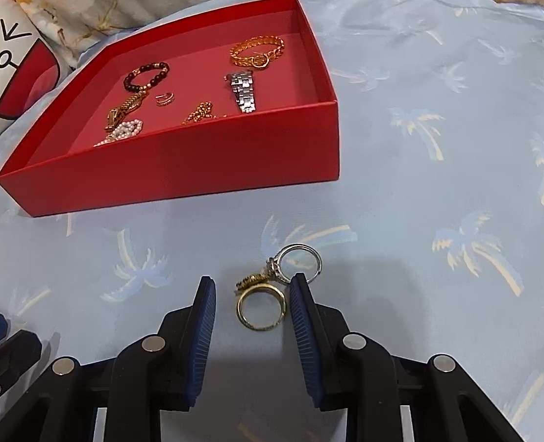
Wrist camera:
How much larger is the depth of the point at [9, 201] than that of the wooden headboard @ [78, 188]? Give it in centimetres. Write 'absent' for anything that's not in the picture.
absent
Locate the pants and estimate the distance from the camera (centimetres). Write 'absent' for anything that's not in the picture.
absent
Of the point at [12, 88] and the point at [402, 188], which is a longer way from the camera?
point at [12, 88]
Give a pixel on the red box, and its distance along the optical axis in centimetres. Write 'absent' for anything that's not in the picture.
[202, 171], 15.6 cm
